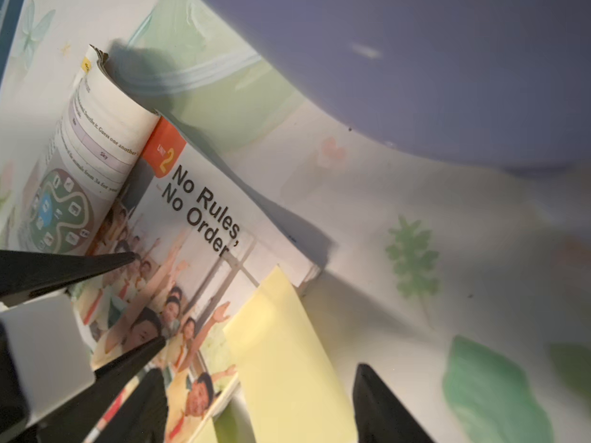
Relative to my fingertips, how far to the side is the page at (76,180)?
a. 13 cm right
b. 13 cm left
b

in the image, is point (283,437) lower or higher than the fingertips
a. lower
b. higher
a

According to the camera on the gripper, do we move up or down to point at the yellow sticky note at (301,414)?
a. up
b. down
b

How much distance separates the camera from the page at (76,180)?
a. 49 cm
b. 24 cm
b

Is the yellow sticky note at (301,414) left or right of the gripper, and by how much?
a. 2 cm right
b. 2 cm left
a

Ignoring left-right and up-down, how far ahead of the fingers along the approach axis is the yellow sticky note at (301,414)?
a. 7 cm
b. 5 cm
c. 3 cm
c

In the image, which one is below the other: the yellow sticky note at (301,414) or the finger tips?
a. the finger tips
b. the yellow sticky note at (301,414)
b

